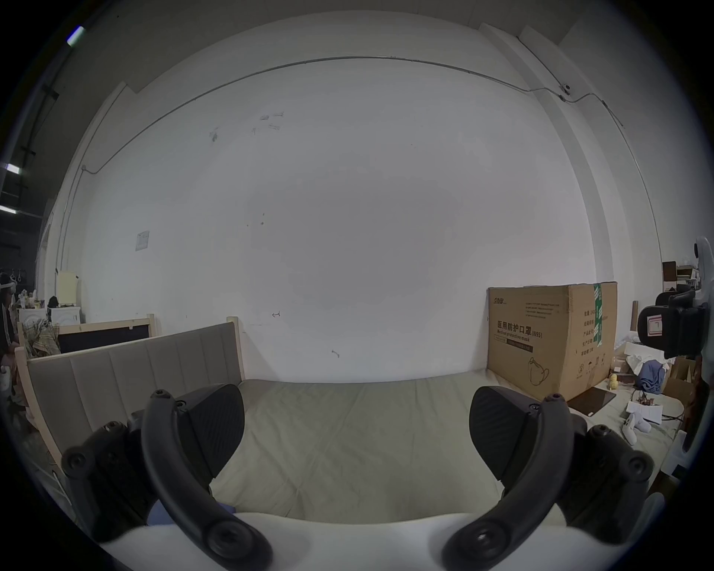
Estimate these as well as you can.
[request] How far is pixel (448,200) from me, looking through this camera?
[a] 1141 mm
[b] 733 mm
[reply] [a]
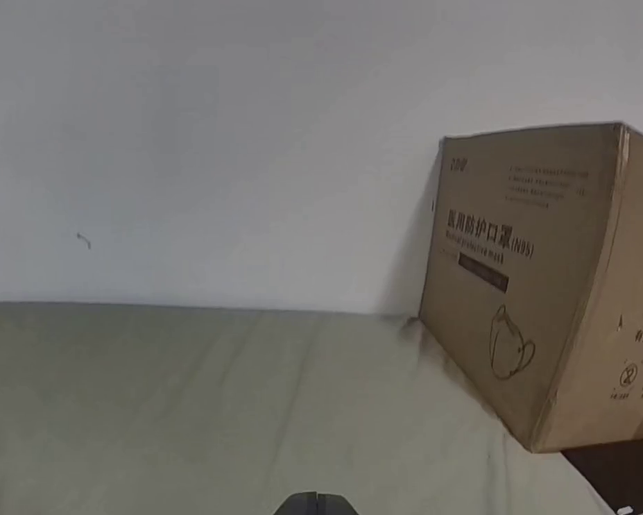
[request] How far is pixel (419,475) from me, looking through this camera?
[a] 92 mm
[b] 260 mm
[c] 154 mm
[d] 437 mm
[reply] [d]
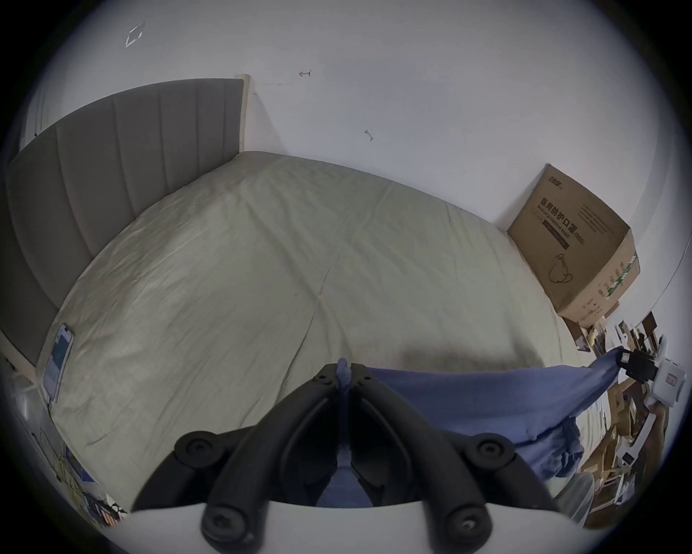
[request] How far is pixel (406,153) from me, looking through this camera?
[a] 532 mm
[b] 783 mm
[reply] [b]
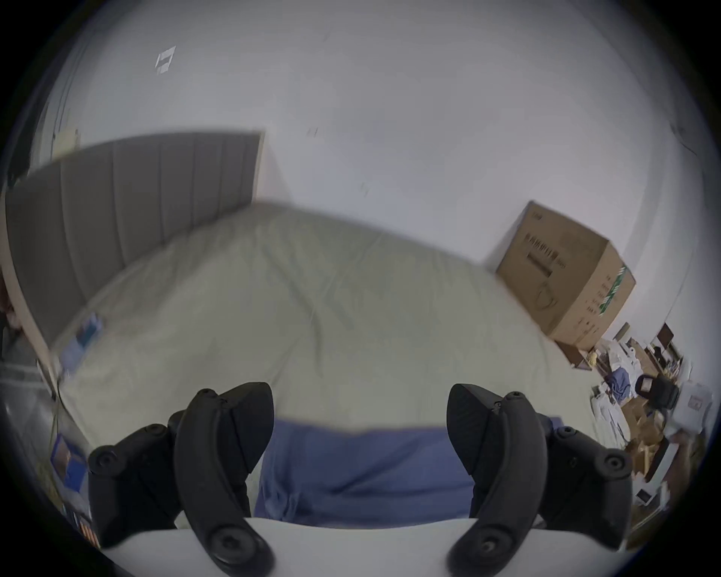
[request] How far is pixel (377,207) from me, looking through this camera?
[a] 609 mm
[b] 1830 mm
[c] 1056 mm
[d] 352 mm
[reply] [c]
